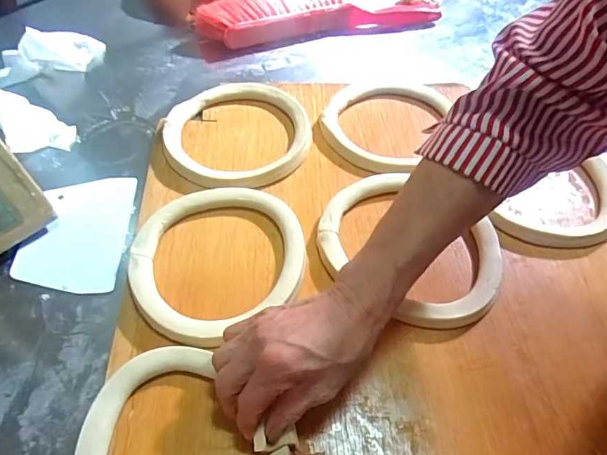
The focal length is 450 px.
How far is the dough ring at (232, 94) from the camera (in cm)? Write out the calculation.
Edges: (161, 134), (312, 134)
Actual size ≈ 18.5 cm
Size in the image = 312 − 161 = 151 px
Depth = focal length × actual size ÷ size in the image = 450 × 18.5 ÷ 151 = 55.1 cm
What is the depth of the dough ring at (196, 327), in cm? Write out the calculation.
Edges: (127, 267), (304, 267)
Actual size ≈ 17.4 cm
Size in the image = 304 − 127 = 177 px
Depth = focal length × actual size ÷ size in the image = 450 × 17.4 ÷ 177 = 44.2 cm
